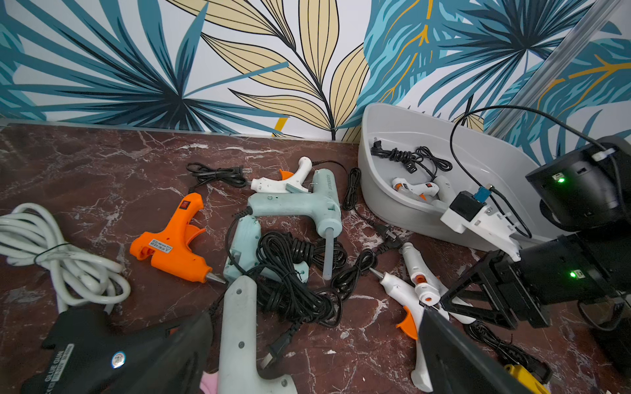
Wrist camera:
* **sensor-to-spot at pixel column 288, row 371 distance:** 10.0 inches
* **depth of the spot at pixel column 525, row 327:** 14.3 inches
* **Euclidean the spot at pixel column 288, row 371–the spot at pixel column 108, row 145:** 17.9 inches
